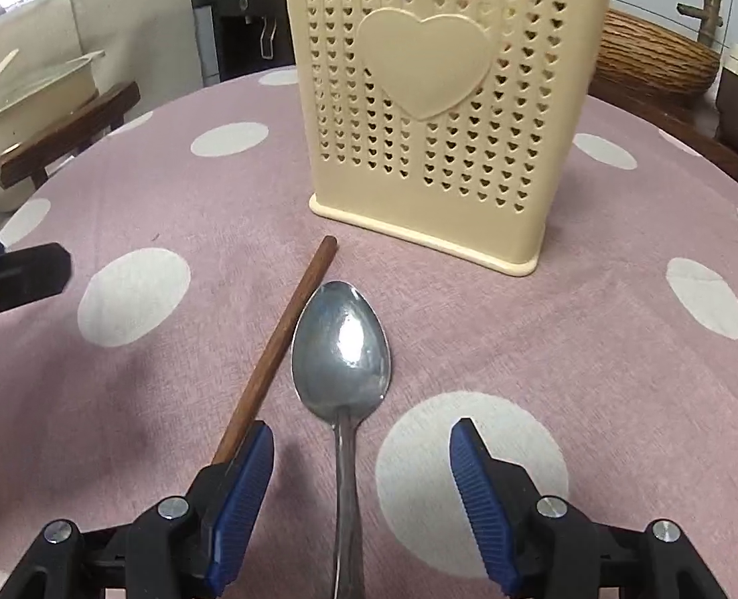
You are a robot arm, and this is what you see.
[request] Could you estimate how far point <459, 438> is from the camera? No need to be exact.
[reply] 4 inches.
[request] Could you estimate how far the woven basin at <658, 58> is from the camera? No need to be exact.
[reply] 19 inches.
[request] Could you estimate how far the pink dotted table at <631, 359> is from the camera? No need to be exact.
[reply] 6 inches.
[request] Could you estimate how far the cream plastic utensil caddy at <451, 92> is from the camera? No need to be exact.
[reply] 6 inches.
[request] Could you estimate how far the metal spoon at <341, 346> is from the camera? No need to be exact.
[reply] 6 inches.
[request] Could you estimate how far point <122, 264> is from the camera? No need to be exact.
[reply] 8 inches.
